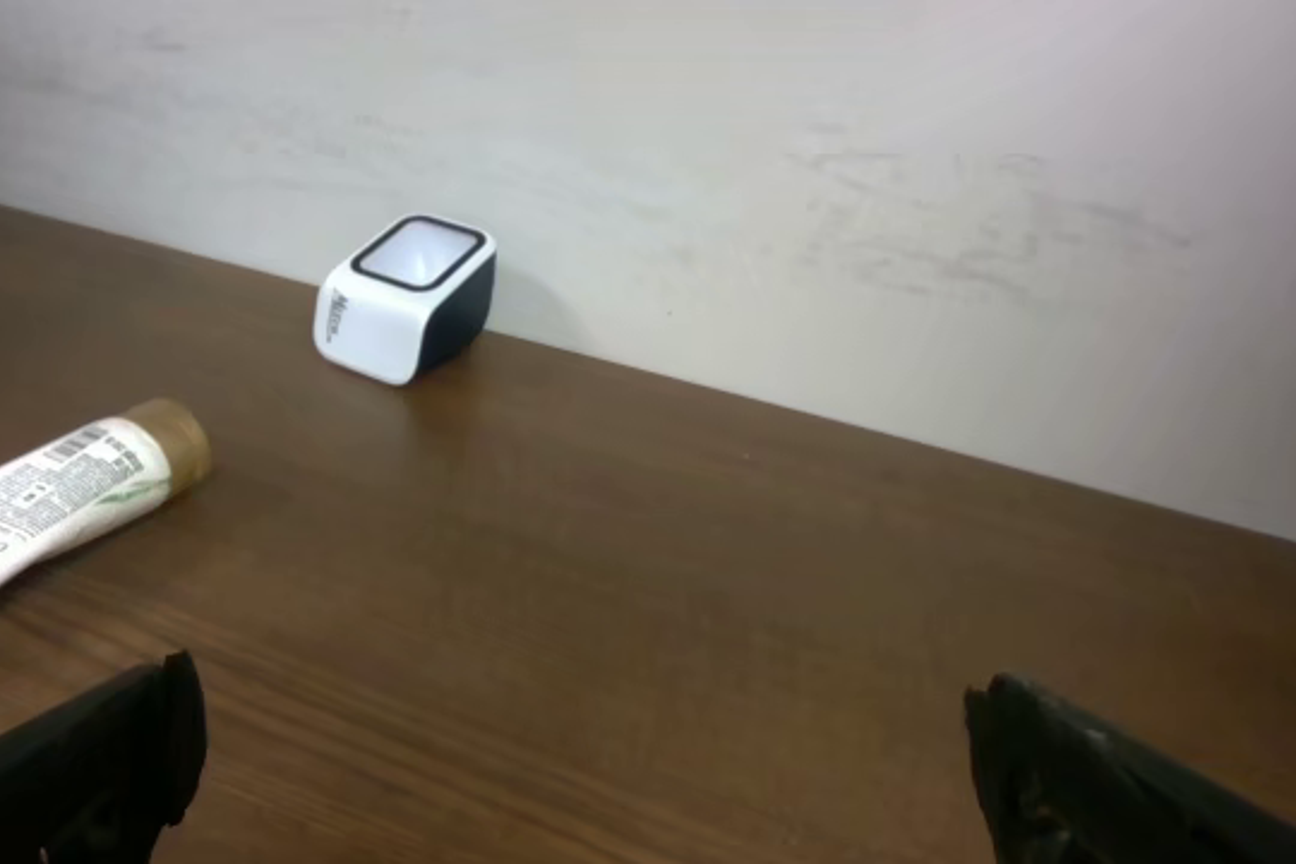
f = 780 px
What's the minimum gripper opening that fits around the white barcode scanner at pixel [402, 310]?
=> Around 10.1 centimeters
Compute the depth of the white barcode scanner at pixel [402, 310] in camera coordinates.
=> Around 52.5 centimeters
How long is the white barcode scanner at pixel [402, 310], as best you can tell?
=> Around 14.6 centimeters
